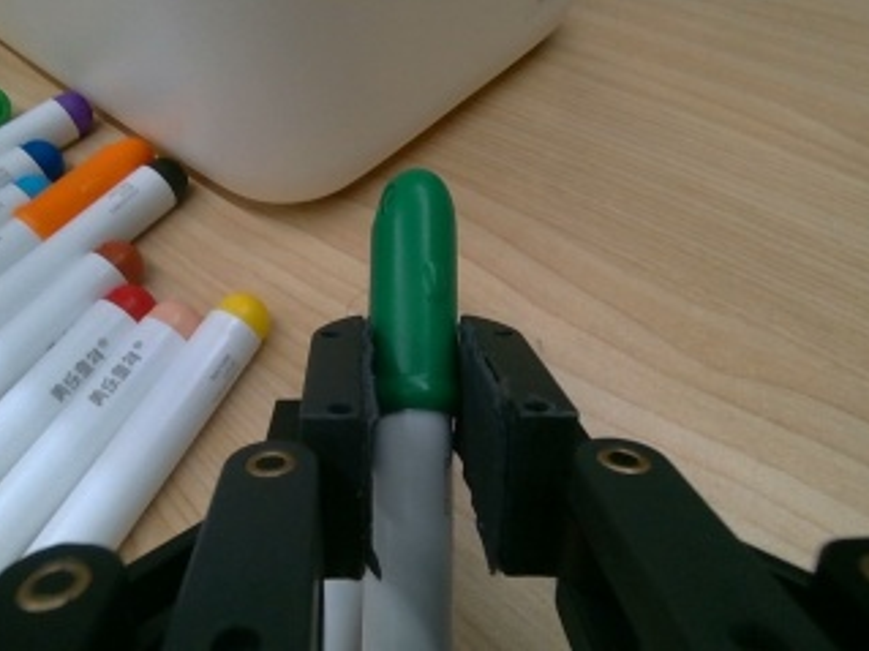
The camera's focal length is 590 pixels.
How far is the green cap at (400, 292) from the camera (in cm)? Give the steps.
True size: about 1.4 cm
Edges: (371, 292), (456, 292)
Apparent size = 456 - 371 = 85 px
Depth = focal length * true size / apparent size = 590 * 1.4 / 85 = 9.7 cm
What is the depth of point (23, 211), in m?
0.175
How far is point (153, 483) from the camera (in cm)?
13.0
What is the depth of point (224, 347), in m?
0.144
